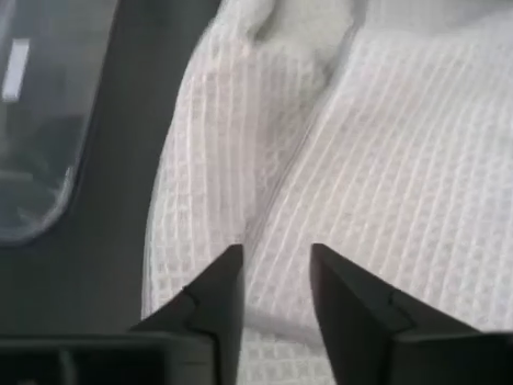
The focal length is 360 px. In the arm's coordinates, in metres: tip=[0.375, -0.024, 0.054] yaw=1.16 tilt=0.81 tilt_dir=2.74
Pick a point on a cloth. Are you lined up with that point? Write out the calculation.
Cloth: pixel (383, 138)
Where the gripper would land if lowered vertically: (272, 297)
Offset right in the image ≈ 0.059 m
Offset up in the image ≈ 0.077 m
Image right, in the arm's axes = (cos(yaw), sin(yaw)) = (cos(1.16), sin(1.16)) = (0.399, 0.917)
Image up, in the arm's axes = (-sin(yaw), cos(yaw)) = (-0.917, 0.399)
Move = offset right × image right + offset up × image up = 0.059 × (0.399, 0.917) + 0.077 × (-0.917, 0.399) = (-0.047, 0.085) m
New position = tip + move = (0.375, -0.024) + (-0.047, 0.085) = (0.328, 0.061) m
Length of the move = √((-0.047)² + 0.085²) = 0.097 m
Lined up (within 0.02 m)? 0.097 ≥ 0.02, so no
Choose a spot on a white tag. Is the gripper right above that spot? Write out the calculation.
White tag: pixel (20, 43)
Where the gripper would land if lowered vertically: (272, 297)
Offset right in the image ≈ -0.155 m
Offset up in the image ≈ 0.158 m
Image right, in the arm's axes = (cos(yaw), sin(yaw)) = (cos(1.16), sin(1.16)) = (0.399, 0.917)
Image up, in the arm's axes = (-sin(yaw), cos(yaw)) = (-0.917, 0.399)
Move = offset right × image right + offset up × image up = -0.155 × (0.399, 0.917) + 0.158 × (-0.917, 0.399) = (-0.207, -0.079) m
New position = tip + move = (0.375, -0.024) + (-0.207, -0.079) = (0.168, -0.103) m
Length of the move = √((-0.207)² + (-0.079)²) = 0.222 m
Lined up (within 0.02 m)? 0.222 ≥ 0.02, so no
